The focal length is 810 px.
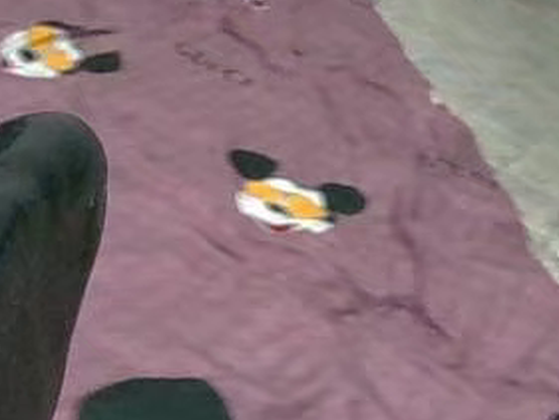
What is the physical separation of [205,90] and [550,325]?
440 mm

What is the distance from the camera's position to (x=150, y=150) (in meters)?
0.78

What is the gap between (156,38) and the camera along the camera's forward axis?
960 mm

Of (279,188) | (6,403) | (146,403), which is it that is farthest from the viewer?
(279,188)

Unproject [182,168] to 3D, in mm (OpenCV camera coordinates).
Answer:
(-91, -40, 771)

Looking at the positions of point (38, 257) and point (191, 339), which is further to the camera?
point (191, 339)

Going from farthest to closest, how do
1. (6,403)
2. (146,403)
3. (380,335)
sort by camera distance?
(380,335)
(146,403)
(6,403)

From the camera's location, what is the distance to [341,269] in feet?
2.30

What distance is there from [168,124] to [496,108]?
0.50 meters

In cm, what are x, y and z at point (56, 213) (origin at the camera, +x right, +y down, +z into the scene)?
(-2.3, 0.0, 8.4)

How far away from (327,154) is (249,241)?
0.19m

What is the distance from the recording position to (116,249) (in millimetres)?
662

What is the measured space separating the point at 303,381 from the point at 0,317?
52.9cm

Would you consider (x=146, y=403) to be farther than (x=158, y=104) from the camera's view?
No

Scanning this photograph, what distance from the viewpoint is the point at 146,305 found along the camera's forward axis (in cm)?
62.1

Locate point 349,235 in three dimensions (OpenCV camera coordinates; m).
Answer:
(0.065, 0.023, 0.748)

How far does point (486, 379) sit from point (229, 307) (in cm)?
20.4

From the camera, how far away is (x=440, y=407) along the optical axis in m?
0.59

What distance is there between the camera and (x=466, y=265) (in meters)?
0.74

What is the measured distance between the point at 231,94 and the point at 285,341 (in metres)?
0.37

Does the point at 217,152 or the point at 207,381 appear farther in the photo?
the point at 217,152

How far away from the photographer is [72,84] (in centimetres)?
85.2

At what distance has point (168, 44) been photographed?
3.144 feet
